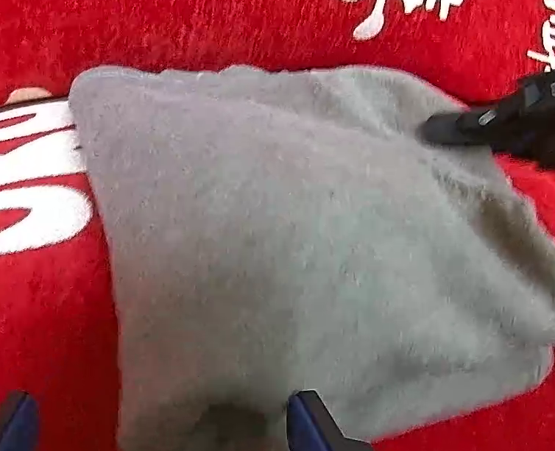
Input: Which is the far one, pixel x=86, y=185 or pixel x=332, y=43?
Output: Pixel x=332, y=43
Input: How far is pixel x=39, y=68 from me, looking through this camera?
Output: About 12.2 inches
Input: Estimate depth: pixel x=46, y=48.
Output: About 11.7 inches
Input: I need the actual distance from pixel x=221, y=63 to pixel x=18, y=53, not the on-screen one.
Output: About 6.7 inches
